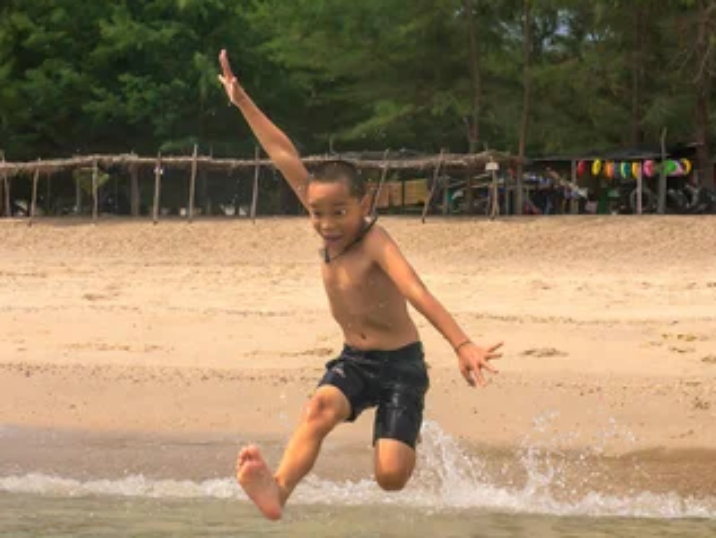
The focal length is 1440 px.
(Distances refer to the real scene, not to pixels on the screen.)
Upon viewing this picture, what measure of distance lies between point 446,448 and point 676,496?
57.7 inches

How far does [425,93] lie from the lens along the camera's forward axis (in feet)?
117

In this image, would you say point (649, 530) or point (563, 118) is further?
point (563, 118)

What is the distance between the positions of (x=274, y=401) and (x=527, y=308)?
605 centimetres

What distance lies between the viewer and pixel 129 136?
39149 millimetres

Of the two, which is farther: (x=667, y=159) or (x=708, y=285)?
(x=667, y=159)

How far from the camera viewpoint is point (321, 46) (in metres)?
35.9

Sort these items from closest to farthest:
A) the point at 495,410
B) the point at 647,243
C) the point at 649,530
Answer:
the point at 649,530 → the point at 495,410 → the point at 647,243

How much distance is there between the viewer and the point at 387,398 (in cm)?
615

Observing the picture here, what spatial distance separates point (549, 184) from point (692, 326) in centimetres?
2123

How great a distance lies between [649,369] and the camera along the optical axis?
1084cm

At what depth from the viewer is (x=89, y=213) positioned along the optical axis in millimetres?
38619

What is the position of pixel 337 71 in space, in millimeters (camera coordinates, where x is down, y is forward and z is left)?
(-4914, 36000, 506)

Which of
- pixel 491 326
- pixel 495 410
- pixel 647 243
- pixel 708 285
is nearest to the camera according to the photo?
pixel 495 410

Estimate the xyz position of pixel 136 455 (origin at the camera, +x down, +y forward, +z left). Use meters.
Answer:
(1.11, 8.57, 1.32)

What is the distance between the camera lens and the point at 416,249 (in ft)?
85.2

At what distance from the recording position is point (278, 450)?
28.1ft

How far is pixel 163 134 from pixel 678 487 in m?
30.2

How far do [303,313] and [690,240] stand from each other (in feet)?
39.2

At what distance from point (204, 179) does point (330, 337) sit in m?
24.6

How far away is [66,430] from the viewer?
9270mm

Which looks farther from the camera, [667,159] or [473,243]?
[667,159]

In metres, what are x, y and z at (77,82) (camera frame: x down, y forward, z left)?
(-4.73, 36.75, 7.12)
